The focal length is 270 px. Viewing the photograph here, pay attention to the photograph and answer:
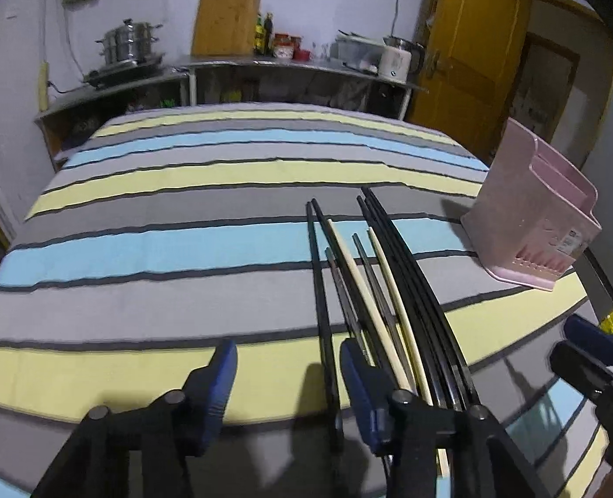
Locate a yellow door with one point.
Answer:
(468, 56)

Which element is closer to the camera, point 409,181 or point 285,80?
point 409,181

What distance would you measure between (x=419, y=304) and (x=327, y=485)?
13.2cm

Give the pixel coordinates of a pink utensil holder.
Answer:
(533, 226)

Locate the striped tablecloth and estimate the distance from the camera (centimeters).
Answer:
(161, 249), 18.0 centimeters

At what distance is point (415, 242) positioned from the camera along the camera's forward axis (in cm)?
22.9

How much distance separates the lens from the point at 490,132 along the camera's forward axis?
59.32 inches

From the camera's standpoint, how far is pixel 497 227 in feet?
0.708

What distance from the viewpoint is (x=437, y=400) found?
0.128 m

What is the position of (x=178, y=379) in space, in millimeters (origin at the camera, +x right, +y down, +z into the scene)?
(-68, 69, 120)

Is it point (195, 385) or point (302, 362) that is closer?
point (195, 385)

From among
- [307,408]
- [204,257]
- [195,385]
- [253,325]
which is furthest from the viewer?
[204,257]

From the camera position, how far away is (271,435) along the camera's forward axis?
10.9cm

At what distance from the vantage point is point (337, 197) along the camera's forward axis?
25.6 cm

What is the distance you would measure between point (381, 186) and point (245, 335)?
0.218 m

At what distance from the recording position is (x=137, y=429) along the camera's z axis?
2.13 inches

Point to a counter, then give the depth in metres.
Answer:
[293, 65], 0.925 metres

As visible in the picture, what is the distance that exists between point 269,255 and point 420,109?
4.965 ft

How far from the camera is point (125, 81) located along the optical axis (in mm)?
736

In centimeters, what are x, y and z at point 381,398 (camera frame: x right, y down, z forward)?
(2.5, 4.7, 7.5)

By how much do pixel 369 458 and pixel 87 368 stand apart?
16.8cm
